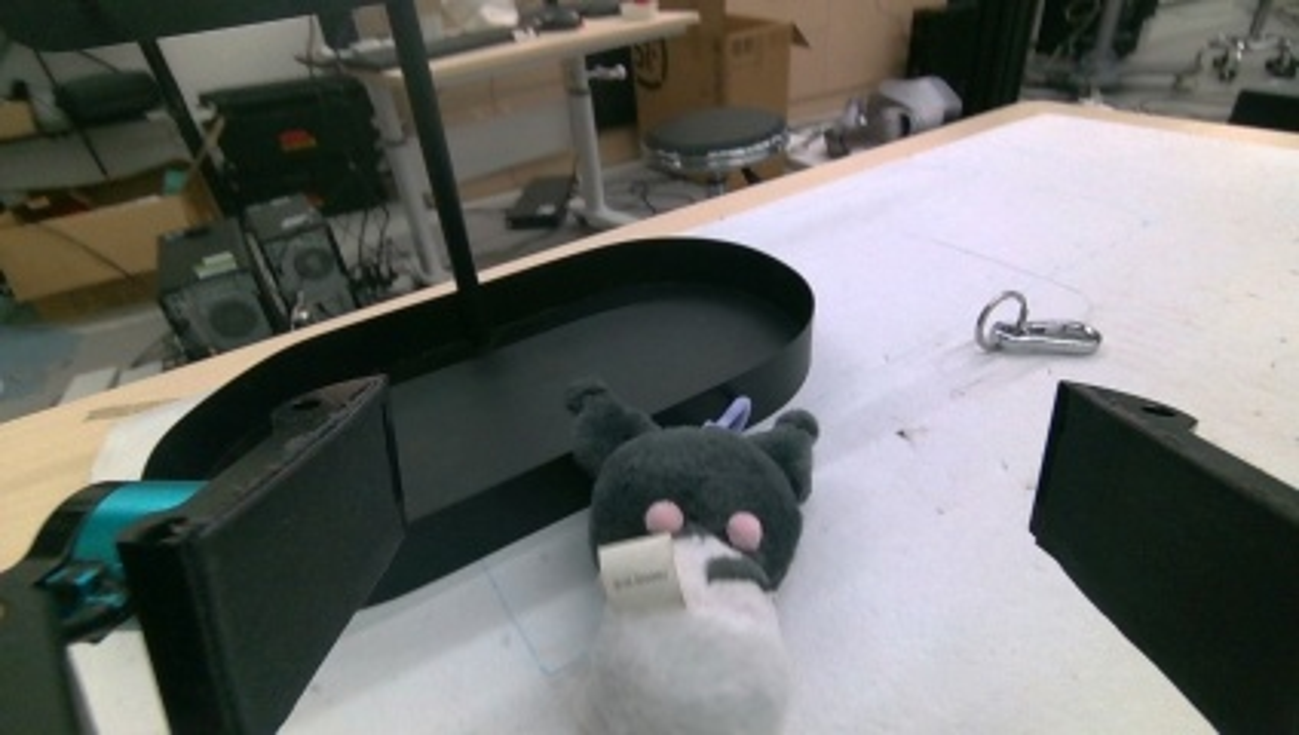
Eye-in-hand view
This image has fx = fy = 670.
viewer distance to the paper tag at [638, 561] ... 15 centimeters
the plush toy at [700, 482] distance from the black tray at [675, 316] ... 19 centimeters
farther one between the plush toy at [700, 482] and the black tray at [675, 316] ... the black tray
